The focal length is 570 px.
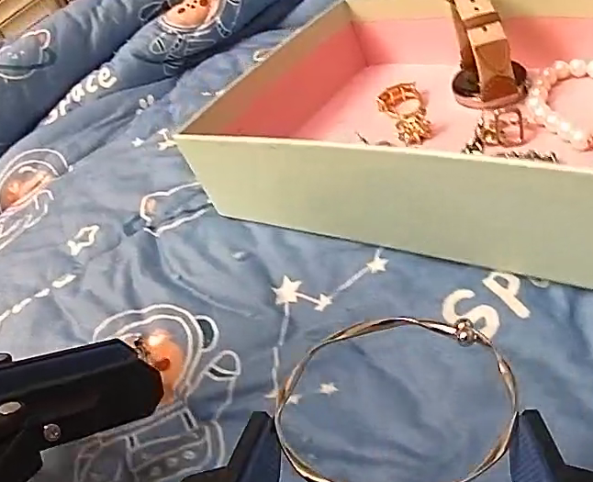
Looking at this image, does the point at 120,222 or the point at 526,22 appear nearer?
the point at 526,22

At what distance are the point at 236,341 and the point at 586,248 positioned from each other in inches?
5.11

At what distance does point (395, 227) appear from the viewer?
20.5 centimetres

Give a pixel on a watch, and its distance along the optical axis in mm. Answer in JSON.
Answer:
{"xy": [482, 57], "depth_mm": 234}

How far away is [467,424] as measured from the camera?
151mm

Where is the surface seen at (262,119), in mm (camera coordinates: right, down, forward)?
(-19, -64, 295)

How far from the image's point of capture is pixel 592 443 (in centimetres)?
13.0

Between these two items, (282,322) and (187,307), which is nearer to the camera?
(282,322)

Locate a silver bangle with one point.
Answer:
(399, 410)

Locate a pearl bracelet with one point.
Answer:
(583,98)

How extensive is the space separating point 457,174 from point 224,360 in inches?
4.23

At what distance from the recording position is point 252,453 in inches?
4.04

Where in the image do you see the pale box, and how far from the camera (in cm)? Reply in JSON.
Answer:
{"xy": [441, 218], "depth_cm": 18.6}

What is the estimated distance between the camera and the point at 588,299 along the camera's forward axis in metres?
0.164

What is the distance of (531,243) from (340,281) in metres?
0.076

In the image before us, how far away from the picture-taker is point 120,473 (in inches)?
7.14

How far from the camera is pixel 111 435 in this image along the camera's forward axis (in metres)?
0.197

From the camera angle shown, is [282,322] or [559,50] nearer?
[282,322]

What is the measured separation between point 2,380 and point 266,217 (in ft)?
0.449

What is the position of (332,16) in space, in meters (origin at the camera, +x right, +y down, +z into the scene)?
(0.018, -0.134, 0.320)

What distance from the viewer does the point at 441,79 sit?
301mm
